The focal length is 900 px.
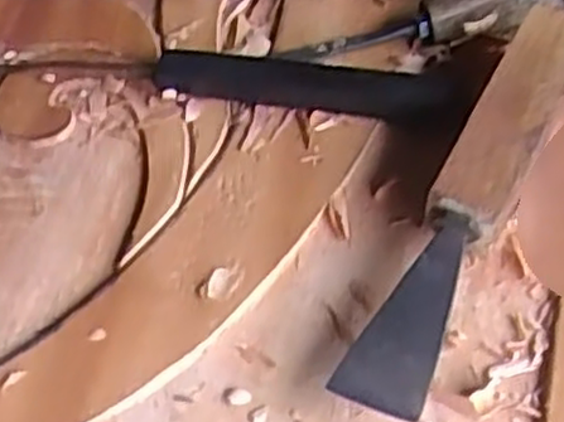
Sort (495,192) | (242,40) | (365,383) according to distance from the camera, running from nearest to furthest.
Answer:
(365,383) → (495,192) → (242,40)

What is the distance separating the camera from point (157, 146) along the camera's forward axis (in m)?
0.435

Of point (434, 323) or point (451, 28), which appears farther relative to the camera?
point (451, 28)

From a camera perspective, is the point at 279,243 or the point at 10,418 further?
the point at 279,243

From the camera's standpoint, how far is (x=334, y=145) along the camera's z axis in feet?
1.413

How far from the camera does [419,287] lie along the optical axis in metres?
0.369

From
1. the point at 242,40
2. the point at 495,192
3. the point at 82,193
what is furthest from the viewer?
the point at 242,40

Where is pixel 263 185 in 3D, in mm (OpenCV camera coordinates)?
(-9, -12, 419)

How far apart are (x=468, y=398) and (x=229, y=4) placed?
25.6cm

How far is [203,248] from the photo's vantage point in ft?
1.303

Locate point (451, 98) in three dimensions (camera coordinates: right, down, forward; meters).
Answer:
(0.081, -0.054, 0.432)

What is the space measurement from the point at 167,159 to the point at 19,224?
7.5 cm

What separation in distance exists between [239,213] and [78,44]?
145mm

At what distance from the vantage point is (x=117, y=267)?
1.296ft

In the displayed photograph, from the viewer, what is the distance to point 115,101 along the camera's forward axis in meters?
0.452

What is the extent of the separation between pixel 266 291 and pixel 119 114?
0.130m

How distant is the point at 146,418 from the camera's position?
0.356 m

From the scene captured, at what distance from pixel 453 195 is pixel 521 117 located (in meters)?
0.051

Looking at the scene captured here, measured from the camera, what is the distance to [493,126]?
0.397m

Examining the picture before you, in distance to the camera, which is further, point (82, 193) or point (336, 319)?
point (82, 193)

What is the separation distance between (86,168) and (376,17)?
180 mm

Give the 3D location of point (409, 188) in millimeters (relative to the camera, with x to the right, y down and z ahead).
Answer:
(58, -10, 415)

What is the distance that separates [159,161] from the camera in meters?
0.428
